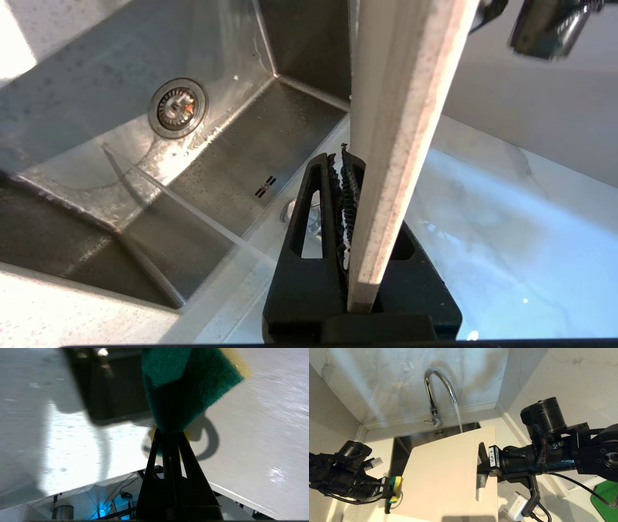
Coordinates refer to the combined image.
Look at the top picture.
Prompt: For this image, determine the depth of the round drain at (177, 106). I need it in cm. A rough figure will do.
Response: 56 centimeters

Prompt: For this image, determine the depth of the point at (442, 143). I need it in cm. A rough figure will do.
Response: 72 centimeters

Prompt: For this image, determine the depth of the point at (180, 109). I need it in cm. A rough figure will do.
Response: 57 centimeters

Prompt: For this image, determine the depth of the point at (456, 191). I need it in cm. A rough figure will do.
Response: 65 centimeters

